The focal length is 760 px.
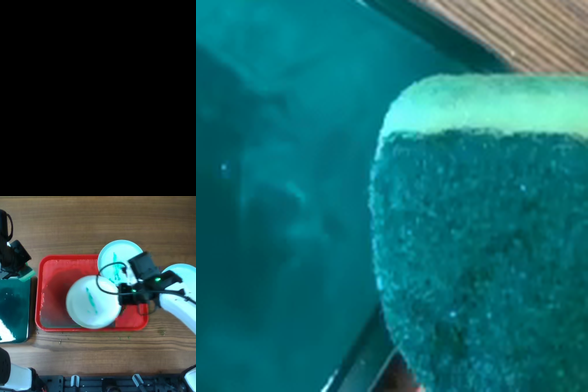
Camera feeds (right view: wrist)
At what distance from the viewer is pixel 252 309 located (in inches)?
10.97

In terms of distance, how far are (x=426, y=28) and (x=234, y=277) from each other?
0.108 meters

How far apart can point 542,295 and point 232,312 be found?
0.203 metres

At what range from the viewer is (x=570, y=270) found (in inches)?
3.54

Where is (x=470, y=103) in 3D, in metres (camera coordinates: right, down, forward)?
(0.010, -0.011, 0.093)

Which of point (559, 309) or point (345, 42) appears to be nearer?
point (559, 309)

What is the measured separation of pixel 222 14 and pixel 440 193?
0.186m

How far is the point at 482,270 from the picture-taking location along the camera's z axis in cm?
9.4

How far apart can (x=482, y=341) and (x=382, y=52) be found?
17.6 centimetres

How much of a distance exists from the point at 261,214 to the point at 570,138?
0.196m

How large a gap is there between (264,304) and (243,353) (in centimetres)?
2.0

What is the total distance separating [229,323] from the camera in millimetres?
280

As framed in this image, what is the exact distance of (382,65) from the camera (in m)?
0.259

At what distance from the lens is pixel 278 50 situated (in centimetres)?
26.1

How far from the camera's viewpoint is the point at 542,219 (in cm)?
8.9

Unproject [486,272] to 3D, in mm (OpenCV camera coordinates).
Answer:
(12, 9, 93)

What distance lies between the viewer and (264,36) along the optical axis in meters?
0.261

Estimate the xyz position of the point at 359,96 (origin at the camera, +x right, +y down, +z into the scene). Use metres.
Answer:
(-0.009, -0.033, 0.261)

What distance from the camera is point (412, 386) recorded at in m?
0.281

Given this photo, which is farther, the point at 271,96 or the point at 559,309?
the point at 271,96
